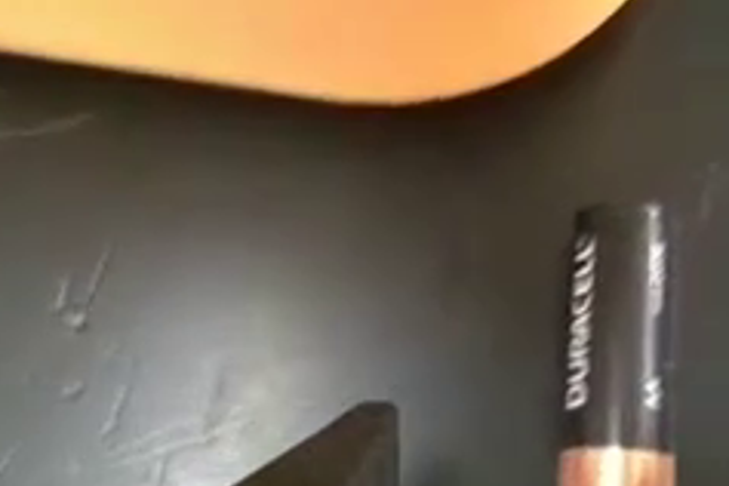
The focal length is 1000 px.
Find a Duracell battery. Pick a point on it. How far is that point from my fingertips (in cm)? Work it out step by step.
Where the fingertips would meet: pixel (590, 460), depth: about 11.0 cm
Duracell battery: pixel (616, 398), depth: about 13.2 cm
Ahead = object depth - fingertip depth = 13.2 - 11.0 = 2.2 cm
Right of the fingertips: about 0.6 cm
Down from the fingertips: about -0.4 cm
Distance = sqrt(ahead^2 + right^2 + down^2) = sqrt(2.2^2 + 0.6^2 + (-0.4)^2) = 2.3 cm
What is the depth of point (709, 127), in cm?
15.4
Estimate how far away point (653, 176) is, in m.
0.15
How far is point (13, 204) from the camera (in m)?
0.15
